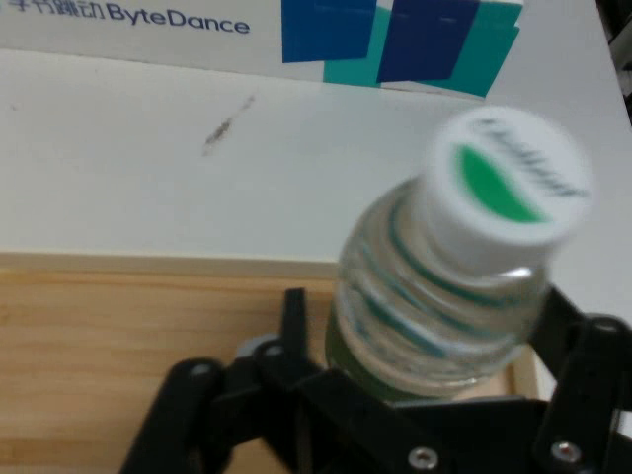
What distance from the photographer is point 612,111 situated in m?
0.36

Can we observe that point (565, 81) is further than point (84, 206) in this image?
Yes

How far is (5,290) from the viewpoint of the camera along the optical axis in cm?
28.6

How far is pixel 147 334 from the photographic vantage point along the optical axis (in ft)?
0.92

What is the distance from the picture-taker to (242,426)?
13.4cm

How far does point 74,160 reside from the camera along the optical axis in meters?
0.33

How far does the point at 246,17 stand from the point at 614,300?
9.43 inches

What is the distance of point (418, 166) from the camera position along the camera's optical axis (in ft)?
1.10

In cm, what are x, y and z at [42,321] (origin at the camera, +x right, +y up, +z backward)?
(-12.7, -4.0, -28.1)

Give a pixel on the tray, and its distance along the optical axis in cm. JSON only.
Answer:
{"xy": [118, 316], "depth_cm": 28.4}

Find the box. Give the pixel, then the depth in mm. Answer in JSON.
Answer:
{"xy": [296, 31], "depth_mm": 317}

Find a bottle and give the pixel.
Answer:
(448,286)

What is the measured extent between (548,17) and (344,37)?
150 millimetres

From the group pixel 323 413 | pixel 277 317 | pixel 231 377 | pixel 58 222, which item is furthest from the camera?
pixel 58 222

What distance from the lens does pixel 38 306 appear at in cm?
28.4

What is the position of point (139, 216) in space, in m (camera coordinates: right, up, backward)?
(-0.093, 0.010, -0.314)

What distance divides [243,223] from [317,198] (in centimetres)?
4.2

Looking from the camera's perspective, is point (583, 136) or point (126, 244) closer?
point (126, 244)

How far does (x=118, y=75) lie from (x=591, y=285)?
285mm

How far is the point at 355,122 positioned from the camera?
34.4 centimetres
